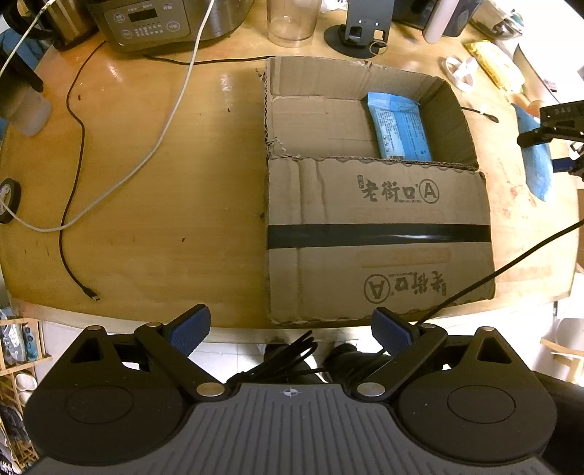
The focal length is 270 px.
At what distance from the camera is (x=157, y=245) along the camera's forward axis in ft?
0.908

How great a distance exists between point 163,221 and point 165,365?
24.6 cm

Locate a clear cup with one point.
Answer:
(292, 22)

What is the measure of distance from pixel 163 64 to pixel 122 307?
0.348 meters

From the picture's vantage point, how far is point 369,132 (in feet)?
1.024

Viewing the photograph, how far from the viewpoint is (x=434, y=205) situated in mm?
217

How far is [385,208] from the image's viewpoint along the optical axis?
0.697 feet

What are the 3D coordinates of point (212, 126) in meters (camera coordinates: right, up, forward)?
(-0.095, 0.147, 0.300)

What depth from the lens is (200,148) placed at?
0.969 ft

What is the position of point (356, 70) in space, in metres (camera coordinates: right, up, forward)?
(0.078, 0.205, 0.261)

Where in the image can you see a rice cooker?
(157, 22)

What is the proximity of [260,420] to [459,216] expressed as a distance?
0.810 feet

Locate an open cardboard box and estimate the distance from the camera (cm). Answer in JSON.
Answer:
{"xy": [376, 204], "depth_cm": 21.2}

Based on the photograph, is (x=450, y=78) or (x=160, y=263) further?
(x=450, y=78)

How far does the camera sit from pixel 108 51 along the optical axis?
30.6cm

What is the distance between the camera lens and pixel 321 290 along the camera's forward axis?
199 millimetres

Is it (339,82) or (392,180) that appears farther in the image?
(339,82)

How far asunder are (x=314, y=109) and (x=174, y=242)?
0.232 metres

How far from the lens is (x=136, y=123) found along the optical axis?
293 mm
